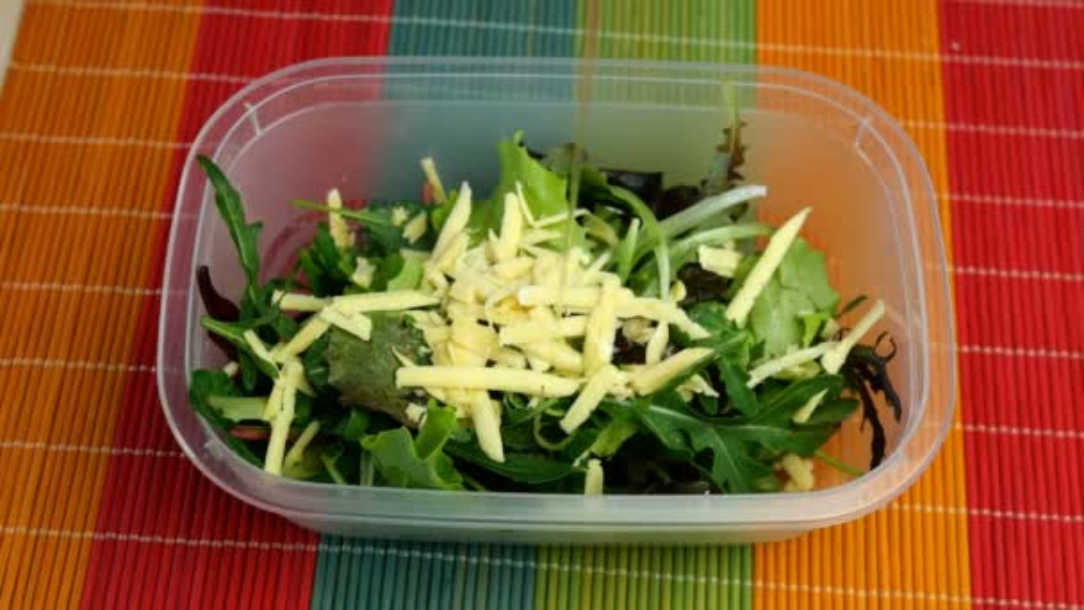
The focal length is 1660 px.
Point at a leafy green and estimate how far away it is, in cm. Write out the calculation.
Position in the image: (708, 441)
Edges: (608, 403), (776, 482)
Apparent span = √((776 − 608)² + (482 − 403)²) = 186 px
Real span ≈ 4.5 cm
Depth = focal length × real span / apparent span = 1660 × 4.5 / 186 = 40.2 cm
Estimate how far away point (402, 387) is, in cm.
39.7
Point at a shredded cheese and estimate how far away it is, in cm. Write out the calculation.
Position in the image: (487, 380)
Edges: (396, 373), (578, 386)
Apparent span = √((578 − 396)² + (386 − 373)²) = 182 px
Real span ≈ 4.3 cm
Depth = focal length × real span / apparent span = 1660 × 4.3 / 182 = 39.2 cm
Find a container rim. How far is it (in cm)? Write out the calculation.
Position in the image: (601, 502)
Edges: (163, 288), (954, 362)
Apparent span = √((954 − 163)² + (362 − 288)²) = 794 px
Real span ≈ 18.3 cm
Depth = focal length × real span / apparent span = 1660 × 18.3 / 794 = 38.3 cm
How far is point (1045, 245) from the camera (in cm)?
47.1
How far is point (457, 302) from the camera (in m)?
0.405
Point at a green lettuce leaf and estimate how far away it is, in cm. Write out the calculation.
Position in the image: (794, 302)
Edges: (767, 355), (815, 250)
Apparent span = √((815 − 767)² + (355 − 250)²) = 115 px
Real span ≈ 3.0 cm
Depth = focal length × real span / apparent span = 1660 × 3.0 / 115 = 43.3 cm
